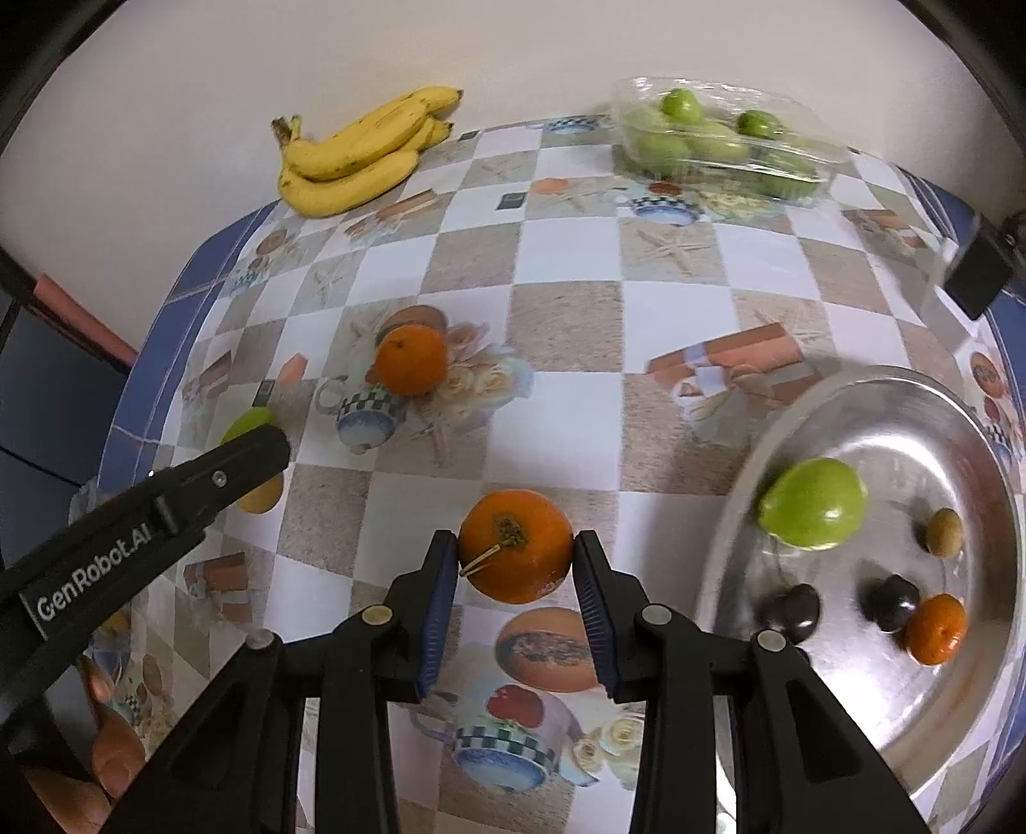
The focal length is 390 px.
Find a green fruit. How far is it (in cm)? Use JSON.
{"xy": [814, 505], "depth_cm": 11.9}
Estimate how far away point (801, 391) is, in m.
0.16
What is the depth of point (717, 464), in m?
0.16
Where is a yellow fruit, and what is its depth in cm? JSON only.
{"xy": [311, 198], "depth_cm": 31.0}
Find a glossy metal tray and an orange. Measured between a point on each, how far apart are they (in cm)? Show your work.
Glossy metal tray: at (849, 426), depth ≈ 13.8 cm
Orange: at (529, 534), depth ≈ 10.7 cm
Difference in the image plane ≈ 16.3 cm
Depth difference = 13.8 - 10.7 = 3.1 cm
Distance = √(difference in the image plane² + depth difference²) = √(16.3² + 3.1²) = 16.6 cm
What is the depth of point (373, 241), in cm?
28.5
